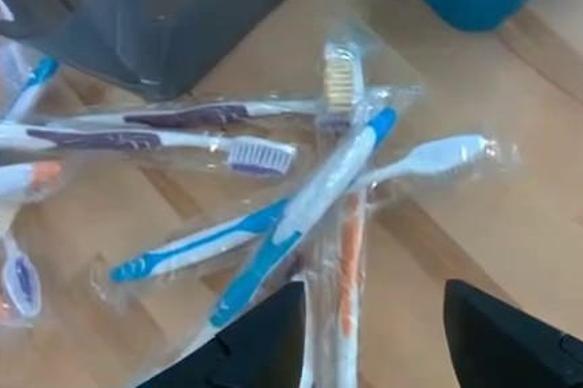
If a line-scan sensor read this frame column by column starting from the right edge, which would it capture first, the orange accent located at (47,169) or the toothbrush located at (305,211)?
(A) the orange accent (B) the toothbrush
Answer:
(B) the toothbrush
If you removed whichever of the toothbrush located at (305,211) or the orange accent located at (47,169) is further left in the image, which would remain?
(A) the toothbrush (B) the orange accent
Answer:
(A) the toothbrush
